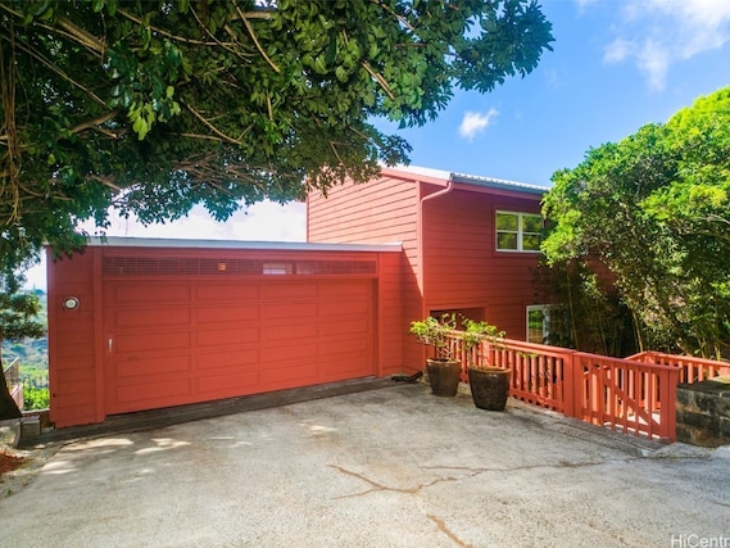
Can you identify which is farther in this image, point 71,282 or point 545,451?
point 71,282

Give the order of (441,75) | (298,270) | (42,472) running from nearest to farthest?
(441,75) < (42,472) < (298,270)

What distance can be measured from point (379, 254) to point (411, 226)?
86 cm

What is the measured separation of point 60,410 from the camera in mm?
5134

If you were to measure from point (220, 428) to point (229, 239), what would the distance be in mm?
2841

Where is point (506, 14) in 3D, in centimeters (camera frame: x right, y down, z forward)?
(107, -197, 289)

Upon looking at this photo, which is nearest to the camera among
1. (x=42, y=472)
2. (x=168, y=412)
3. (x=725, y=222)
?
(x=42, y=472)

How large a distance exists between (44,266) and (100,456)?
8.70ft

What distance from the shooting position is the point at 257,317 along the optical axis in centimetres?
657

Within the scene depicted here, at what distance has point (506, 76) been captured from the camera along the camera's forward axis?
3.14 m

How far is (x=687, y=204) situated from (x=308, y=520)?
5471 mm

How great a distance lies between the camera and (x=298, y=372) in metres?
6.94

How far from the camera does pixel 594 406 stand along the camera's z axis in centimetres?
554

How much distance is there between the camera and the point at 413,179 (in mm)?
7502

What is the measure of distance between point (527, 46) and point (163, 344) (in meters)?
5.98

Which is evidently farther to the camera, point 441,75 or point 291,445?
point 291,445

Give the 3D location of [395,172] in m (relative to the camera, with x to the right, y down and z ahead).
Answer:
(0.63, -2.10, 7.86)

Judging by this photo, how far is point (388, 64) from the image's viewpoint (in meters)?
2.61

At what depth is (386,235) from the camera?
8.32m

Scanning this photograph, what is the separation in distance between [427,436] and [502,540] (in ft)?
6.98

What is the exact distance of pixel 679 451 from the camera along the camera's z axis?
4024 millimetres

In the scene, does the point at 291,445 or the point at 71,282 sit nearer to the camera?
the point at 291,445

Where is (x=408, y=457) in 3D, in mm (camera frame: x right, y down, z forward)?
(452, 1909, 3955)
